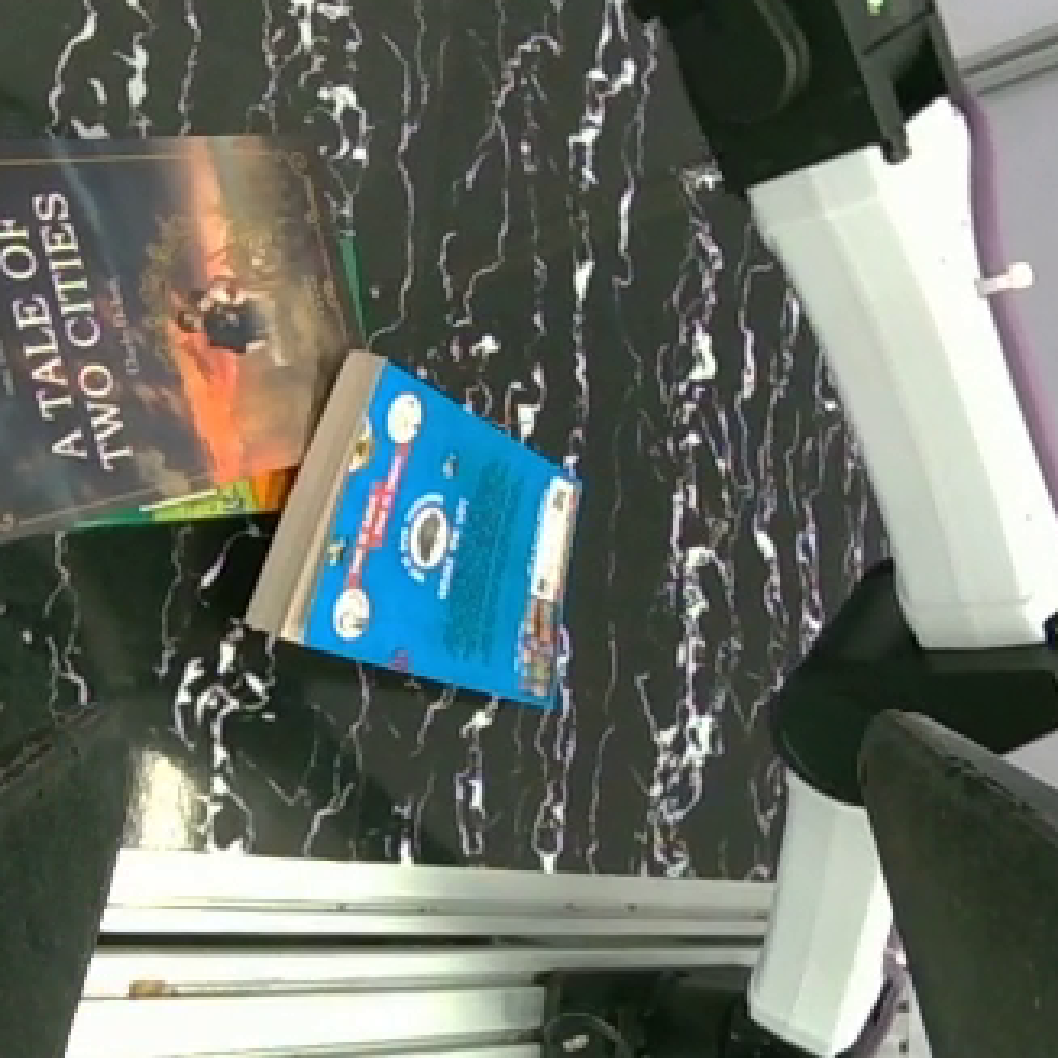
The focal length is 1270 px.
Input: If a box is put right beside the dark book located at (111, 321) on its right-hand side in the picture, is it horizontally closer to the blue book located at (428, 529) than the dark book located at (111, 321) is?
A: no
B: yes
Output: B
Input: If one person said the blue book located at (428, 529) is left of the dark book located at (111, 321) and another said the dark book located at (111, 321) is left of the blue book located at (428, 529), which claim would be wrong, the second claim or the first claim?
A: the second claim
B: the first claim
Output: B
